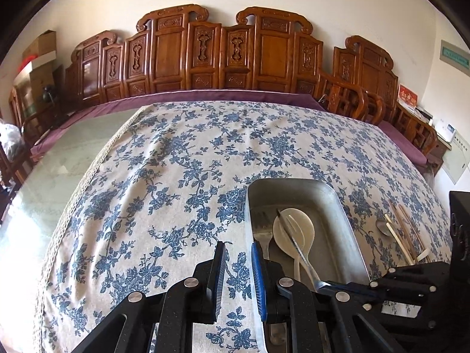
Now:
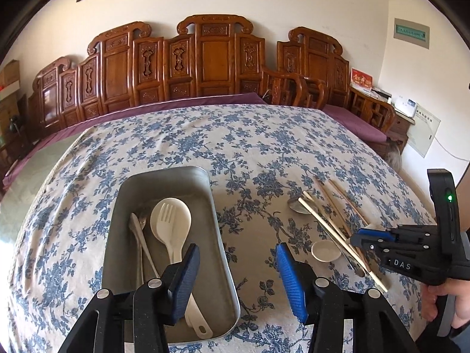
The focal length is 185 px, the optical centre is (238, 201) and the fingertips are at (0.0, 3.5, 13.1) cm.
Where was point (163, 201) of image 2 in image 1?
[287, 211]
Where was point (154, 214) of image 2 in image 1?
[277, 222]
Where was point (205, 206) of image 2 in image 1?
[319, 219]
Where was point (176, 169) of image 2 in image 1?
[301, 181]
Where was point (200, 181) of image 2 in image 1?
[320, 196]
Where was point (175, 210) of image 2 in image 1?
[303, 222]
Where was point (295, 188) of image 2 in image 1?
[378, 210]
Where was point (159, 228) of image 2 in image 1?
[284, 238]
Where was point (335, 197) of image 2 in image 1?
[404, 222]
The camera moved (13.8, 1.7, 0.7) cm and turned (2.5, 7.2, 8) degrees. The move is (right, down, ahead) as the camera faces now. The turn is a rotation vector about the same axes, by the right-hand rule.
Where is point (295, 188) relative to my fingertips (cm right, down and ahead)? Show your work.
Match in image 1: (378, 210)
Lens distortion: too large to triangulate
Estimated depth ≈ 30.9 cm
Right of the camera ≈ 9.7 cm
Down from the camera ≈ -2.2 cm
From the fingertips = (right, down, depth) − fingertips = (9.7, -2.2, 30.9) − (0.0, 3.5, 13.1) = (9.7, -5.7, 17.8) cm
Between the fingers? no
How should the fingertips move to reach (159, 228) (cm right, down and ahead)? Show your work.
Match in image 1: (284, 238)
Lens distortion: too large to triangulate
Estimated depth ≈ 20.9 cm
Right of the camera ≈ -9.7 cm
Down from the camera ≈ 3.4 cm
From the fingertips = (right, down, depth) − fingertips = (-9.7, 3.4, 20.9) − (0.0, 3.5, 13.1) = (-9.7, -0.1, 7.8) cm
Between the fingers? no
